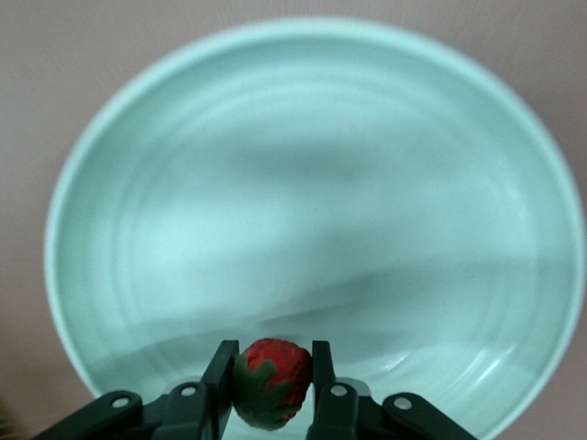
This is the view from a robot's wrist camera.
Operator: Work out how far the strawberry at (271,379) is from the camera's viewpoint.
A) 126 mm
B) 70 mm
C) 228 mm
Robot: A
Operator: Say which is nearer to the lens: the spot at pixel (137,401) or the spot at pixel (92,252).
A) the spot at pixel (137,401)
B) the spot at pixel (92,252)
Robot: A
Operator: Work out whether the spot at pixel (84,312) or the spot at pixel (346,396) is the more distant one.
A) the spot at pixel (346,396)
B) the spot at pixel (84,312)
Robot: B
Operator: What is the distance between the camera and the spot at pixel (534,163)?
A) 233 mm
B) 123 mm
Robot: B
